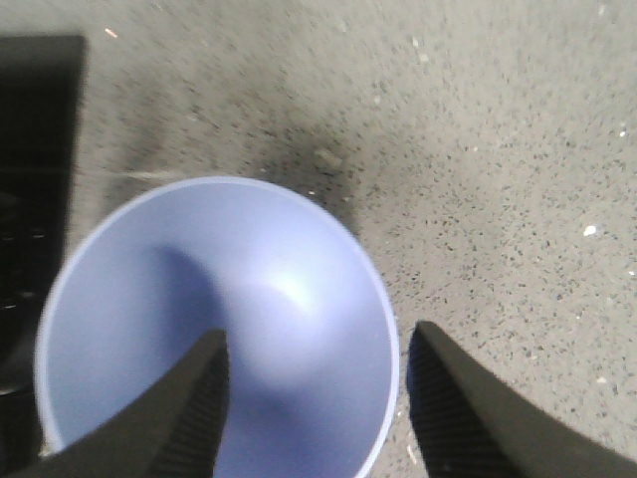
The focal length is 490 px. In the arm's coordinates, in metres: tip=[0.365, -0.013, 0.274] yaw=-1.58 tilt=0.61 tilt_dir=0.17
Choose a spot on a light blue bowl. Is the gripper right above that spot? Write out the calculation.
Light blue bowl: at (235, 254)
Where the gripper would land: (353, 354)
Error right in the picture ≈ -0.060 m
Error up in the picture ≈ 0.052 m
Picture right, in the arm's axes = (cos(yaw), sin(yaw)) = (cos(-1.58), sin(-1.58)) = (-0.009, -1.000)
Picture up, in the arm's axes = (-sin(yaw), cos(yaw)) = (1.000, -0.009)
Move = error right * picture right + error up * picture up = -0.060 * (-0.009, -1.000) + 0.052 * (1.000, -0.009) = (0.053, 0.060) m
Goal = tip + move = (0.365, -0.013) + (0.053, 0.060) = (0.418, 0.047) m
Distance to move = sqrt(0.053^2 + 0.060^2) = 0.080 m
Lined up (within 0.02 m)? 0.080 >= 0.02, so no
